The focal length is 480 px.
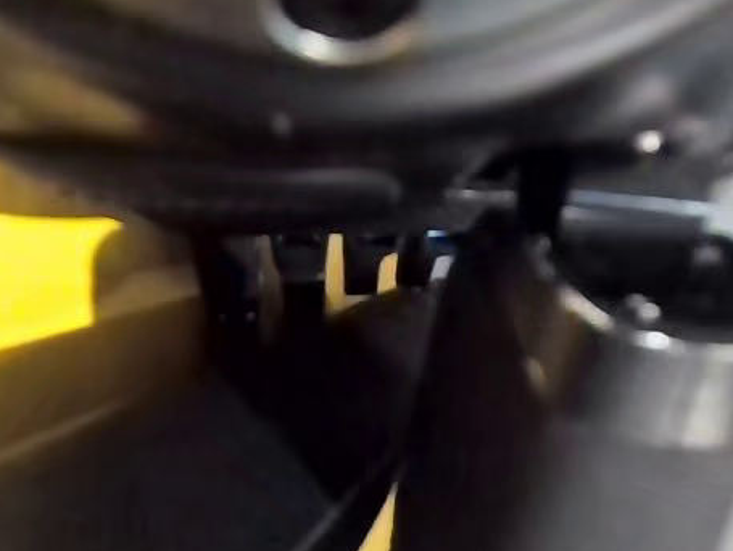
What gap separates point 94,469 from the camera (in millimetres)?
63

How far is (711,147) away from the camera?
0.160 ft

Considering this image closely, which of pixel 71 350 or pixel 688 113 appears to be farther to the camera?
pixel 71 350

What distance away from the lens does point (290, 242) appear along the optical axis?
0.088m

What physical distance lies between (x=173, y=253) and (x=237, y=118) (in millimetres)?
48

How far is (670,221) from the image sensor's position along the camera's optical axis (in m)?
0.050

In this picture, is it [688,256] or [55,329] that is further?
[55,329]

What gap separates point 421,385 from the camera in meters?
0.064

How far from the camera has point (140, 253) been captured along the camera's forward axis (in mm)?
84

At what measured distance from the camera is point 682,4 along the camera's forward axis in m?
0.041

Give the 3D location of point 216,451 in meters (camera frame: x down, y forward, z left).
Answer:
(0.025, 0.066, 0.021)

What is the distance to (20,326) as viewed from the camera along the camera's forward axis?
0.080 m

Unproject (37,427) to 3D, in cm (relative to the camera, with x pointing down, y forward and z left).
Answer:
(2.5, 7.3, 5.4)

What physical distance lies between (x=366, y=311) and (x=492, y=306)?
47 mm

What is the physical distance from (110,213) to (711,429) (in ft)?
0.299

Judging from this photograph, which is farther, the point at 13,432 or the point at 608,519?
the point at 13,432

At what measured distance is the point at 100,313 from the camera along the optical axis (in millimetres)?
81

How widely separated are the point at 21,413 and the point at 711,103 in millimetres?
99

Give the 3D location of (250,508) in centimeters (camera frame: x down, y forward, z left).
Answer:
(2.9, 5.7, 1.5)

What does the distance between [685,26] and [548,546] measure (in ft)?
0.156

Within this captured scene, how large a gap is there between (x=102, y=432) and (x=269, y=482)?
0.029 metres
